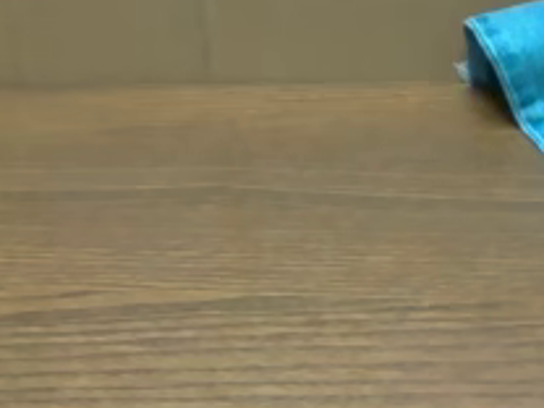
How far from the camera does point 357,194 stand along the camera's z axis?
0.494 metres

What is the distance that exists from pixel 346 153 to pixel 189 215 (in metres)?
0.113

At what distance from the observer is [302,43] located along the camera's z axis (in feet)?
2.017

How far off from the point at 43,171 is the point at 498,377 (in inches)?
11.98

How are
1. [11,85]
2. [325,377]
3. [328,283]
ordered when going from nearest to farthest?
[325,377]
[328,283]
[11,85]

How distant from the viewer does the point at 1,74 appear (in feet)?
2.125

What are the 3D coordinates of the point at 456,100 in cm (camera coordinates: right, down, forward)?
(12.7, -7.3, 59.4)

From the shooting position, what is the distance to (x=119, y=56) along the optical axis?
0.631 m

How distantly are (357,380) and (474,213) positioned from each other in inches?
5.79

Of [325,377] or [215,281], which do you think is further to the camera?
[215,281]

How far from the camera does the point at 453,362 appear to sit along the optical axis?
374 millimetres

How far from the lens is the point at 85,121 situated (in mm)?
593

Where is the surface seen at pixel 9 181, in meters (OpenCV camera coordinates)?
(-0.165, -0.014, 0.523)

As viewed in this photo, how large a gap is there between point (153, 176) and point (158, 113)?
0.088 meters

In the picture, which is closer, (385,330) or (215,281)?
(385,330)

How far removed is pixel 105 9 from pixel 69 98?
7.2cm

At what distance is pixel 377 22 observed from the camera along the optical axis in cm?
60.2

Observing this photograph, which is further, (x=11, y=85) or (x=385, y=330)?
(x=11, y=85)

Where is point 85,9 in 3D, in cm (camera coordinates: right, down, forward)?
(-13.9, -14.5, 61.2)

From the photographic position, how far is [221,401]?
358mm

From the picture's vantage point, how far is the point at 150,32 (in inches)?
24.37

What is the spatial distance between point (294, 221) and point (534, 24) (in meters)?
0.207

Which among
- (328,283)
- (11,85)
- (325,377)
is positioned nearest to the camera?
(325,377)
